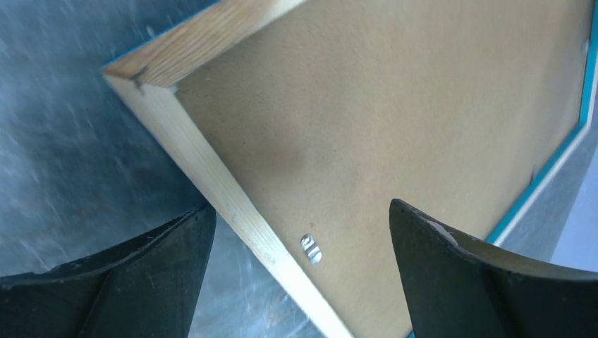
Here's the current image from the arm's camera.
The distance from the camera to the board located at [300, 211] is 18 cm.
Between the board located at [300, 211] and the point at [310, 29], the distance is 10 cm.
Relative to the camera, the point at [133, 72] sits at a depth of 11 cm.
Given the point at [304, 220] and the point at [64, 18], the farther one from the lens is the point at [304, 220].
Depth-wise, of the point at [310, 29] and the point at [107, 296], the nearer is the point at [107, 296].
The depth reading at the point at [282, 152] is 16 cm.
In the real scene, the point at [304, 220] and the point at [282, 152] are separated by 5 cm, point to point.
